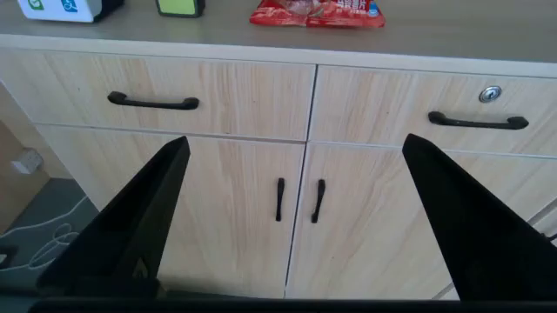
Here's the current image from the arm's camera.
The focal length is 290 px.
1. Is the separation between the cabinet located at (225, 103) and the camera under 88 cm? (yes/no)
Yes.
2. which of pixel (5, 107) and pixel (379, 213) does the camera see from farther away
Use a full sentence.
When pixel (5, 107) and pixel (379, 213) are compared by camera distance, the farther is pixel (5, 107).
3. depth of pixel (14, 61)
Use a full sentence.
Pixel (14, 61) appears at a camera distance of 35.1 cm.
